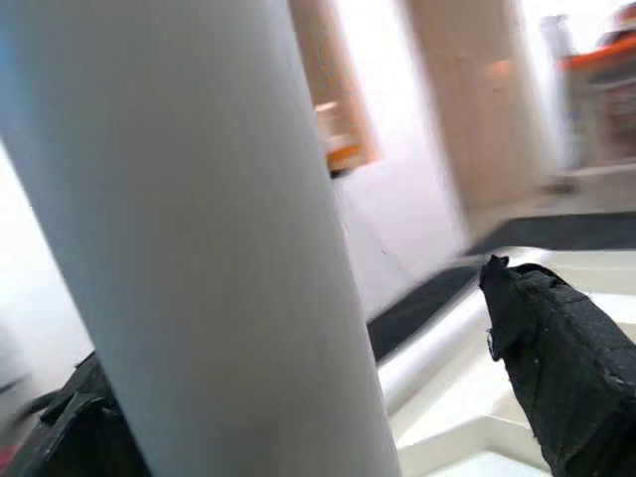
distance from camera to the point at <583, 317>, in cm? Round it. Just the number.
7

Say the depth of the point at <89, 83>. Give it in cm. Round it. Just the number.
4

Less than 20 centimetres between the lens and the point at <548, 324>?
yes

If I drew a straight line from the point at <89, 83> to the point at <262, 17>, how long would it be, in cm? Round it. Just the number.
2

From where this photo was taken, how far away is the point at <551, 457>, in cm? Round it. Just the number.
7

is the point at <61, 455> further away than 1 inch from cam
yes

